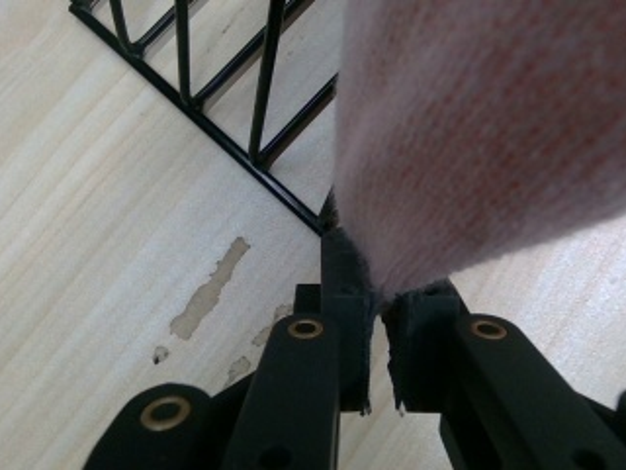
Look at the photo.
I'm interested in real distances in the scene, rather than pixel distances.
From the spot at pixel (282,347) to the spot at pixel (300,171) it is 9.0 cm.
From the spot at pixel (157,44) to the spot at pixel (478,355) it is 15.8 cm.
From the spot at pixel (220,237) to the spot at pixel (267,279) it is 2.2 cm.
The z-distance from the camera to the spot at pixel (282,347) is 6.9 cm.
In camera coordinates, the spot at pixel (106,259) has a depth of 15.2 cm.
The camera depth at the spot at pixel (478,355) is 6.5 cm.
